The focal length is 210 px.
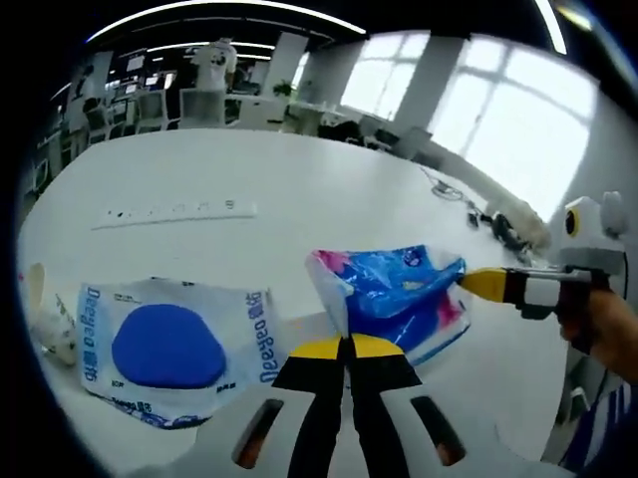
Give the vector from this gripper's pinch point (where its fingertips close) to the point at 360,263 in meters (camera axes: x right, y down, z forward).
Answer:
(0.017, -0.037, 0.035)

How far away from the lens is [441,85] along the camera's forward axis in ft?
5.95

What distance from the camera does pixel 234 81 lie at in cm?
327.6

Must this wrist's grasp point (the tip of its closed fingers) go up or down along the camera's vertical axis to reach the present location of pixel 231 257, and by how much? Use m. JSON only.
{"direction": "up", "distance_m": 0.037}

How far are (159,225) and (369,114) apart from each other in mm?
3513

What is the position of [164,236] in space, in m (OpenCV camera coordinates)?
(-0.227, -0.012, 0.203)

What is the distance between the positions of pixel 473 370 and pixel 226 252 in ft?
1.12

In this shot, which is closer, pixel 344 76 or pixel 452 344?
pixel 452 344

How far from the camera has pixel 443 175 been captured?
123.6cm

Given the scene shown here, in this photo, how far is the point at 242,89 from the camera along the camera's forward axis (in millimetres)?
3482

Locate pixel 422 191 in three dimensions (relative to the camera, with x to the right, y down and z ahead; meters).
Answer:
(0.286, -0.190, 0.689)

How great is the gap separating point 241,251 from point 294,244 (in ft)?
0.24

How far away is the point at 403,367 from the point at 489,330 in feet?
0.98

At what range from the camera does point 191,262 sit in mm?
195

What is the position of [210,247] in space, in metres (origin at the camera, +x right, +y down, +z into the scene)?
(-0.157, 0.002, 0.222)

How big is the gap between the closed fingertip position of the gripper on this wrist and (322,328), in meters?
0.08

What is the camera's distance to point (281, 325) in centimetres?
18.4

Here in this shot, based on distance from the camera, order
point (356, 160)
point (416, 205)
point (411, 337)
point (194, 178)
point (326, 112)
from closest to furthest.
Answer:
1. point (411, 337)
2. point (194, 178)
3. point (416, 205)
4. point (356, 160)
5. point (326, 112)

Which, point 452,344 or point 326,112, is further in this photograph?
point 326,112

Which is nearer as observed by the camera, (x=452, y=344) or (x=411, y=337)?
(x=411, y=337)

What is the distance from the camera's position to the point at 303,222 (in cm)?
32.2

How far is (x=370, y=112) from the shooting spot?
2.95 meters

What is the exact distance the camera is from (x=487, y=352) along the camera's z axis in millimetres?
226

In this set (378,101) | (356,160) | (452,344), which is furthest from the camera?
(378,101)

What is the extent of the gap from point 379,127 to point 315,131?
94.9cm

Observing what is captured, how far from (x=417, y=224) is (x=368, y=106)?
340.0 centimetres

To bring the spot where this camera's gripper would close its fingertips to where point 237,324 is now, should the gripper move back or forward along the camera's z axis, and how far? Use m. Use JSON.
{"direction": "forward", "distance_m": 0.035}
